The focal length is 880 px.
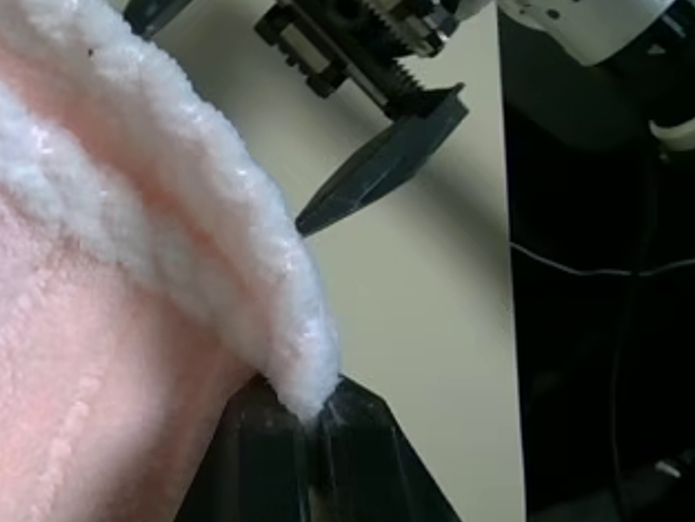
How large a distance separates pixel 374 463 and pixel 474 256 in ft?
1.188

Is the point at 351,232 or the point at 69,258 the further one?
the point at 351,232

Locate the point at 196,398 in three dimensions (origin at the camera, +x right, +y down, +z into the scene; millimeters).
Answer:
(-22, 20, 125)

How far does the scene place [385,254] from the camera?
1.336ft

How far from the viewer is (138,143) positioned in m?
0.126

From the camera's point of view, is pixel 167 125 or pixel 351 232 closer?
pixel 167 125

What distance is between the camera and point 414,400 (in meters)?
0.360

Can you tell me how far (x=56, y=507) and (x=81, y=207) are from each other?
4.3cm

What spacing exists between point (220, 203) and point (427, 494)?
0.160ft

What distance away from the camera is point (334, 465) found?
0.322ft

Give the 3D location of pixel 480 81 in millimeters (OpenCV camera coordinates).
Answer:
(83, -114, 586)

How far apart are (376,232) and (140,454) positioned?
0.296m

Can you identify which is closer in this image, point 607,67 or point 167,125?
point 167,125

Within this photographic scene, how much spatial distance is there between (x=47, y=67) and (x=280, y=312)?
52 mm

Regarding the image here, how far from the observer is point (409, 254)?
1.377 feet

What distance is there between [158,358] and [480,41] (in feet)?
1.774

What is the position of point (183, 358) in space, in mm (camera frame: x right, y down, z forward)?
(-24, 14, 126)

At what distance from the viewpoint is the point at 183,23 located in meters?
0.408

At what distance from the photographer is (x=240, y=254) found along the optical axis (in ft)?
0.394

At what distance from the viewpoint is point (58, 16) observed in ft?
0.413

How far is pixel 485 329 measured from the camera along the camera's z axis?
425 millimetres
